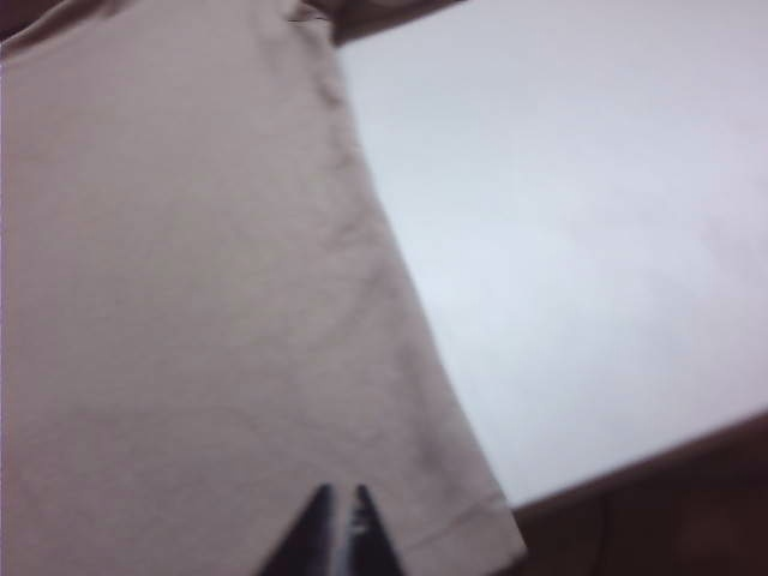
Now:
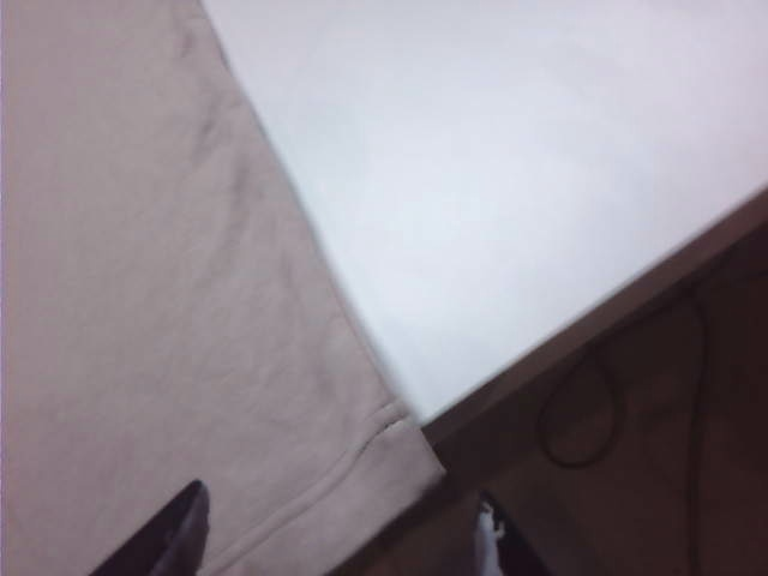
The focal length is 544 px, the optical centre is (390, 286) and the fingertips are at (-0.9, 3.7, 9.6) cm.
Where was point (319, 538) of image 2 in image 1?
out of view
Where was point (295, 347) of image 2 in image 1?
[401, 420]
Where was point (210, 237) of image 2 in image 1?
[332, 312]
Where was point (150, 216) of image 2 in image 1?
[272, 279]
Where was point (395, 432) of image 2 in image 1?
[496, 506]
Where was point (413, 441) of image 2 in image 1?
[513, 516]
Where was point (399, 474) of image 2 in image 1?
[499, 540]
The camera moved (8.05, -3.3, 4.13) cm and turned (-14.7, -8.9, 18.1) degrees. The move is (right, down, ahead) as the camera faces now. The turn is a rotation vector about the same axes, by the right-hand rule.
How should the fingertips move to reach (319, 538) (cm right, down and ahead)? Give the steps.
In image 1: out of view, so can't triangulate
Depth: about 15.9 cm
Right of the camera = (x - centre x) * depth / focal length = (319 - 390) * 15.9 / 544 = -2.1 cm
Down from the camera = (y - centre y) * depth / focal length = (538 - 286) * 15.9 / 544 = 7.4 cm
Offset = (right, down, depth) - fingertips = (-2.1, 7.4, 15.9) - (-0.9, 3.7, 9.6) = (-1.2, 3.7, 6.3) cm
Between the fingers? no
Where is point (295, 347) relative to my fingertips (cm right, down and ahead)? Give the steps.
In image 1: (401, 420)
Lens distortion: small
Without the rotation = (401, 420) rotated by (14.7, 8.9, -18.1) degrees = (503, 258)
Shift in x = 503 - 295 = 208 px
Pixels from centre = 503 - 390 = 113 px
Depth = (focal length * move right - pixels from centre * move ahead) / shift = (544 * 8.05 - 113 * 4.13) / 208 = (4379.2 - 466.69) / 208 = 3912.51 / 208 = 18.8 cm
Right of the camera = (x - centre x) * depth / focal length = (295 - 390) * 18.8 / 544 = -3.3 cm
Down from the camera = (y - centre y) * depth / focal length = (347 - 286) * 18.8 / 544 = 2.1 cm
Offset = (right, down, depth) - fingertips = (-3.3, 2.1, 18.8) - (-0.9, 3.7, 9.6) = (-2.4, -1.6, 9.2) cm
Between the fingers? no
